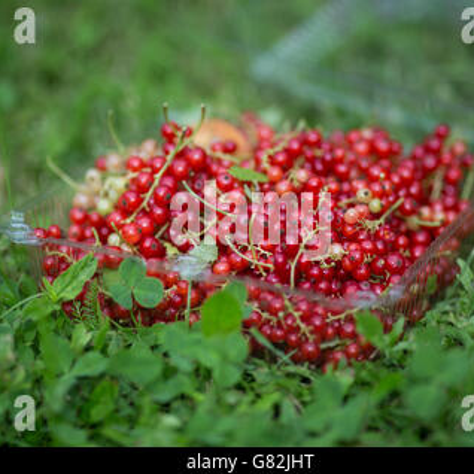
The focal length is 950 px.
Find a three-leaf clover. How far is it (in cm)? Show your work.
Location: (133, 285)
Edge pixels: (105, 273), (161, 297)
Apparent span = sqrt((161 - 105)^2 + (297 - 273)^2) = 61 px
Physical span ≈ 2.2 cm
Depth = focal length * physical span / apparent span = 950 * 2.2 / 61 = 34.3 cm
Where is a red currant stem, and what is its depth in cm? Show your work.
Location: (173, 155)
Edge pixels: (134, 212), (204, 106)
Apparent span = sqrt((204 - 134)^2 + (212 - 106)^2) = 127 px
Physical span ≈ 4.9 cm
Depth = focal length * physical span / apparent span = 950 * 4.9 / 127 = 36.7 cm
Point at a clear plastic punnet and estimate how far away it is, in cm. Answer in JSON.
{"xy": [289, 280], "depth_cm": 34.6}
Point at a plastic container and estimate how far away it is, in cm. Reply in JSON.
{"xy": [204, 283], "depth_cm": 33.4}
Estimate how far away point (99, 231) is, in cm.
37.5
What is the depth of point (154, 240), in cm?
35.5
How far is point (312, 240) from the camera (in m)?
0.343
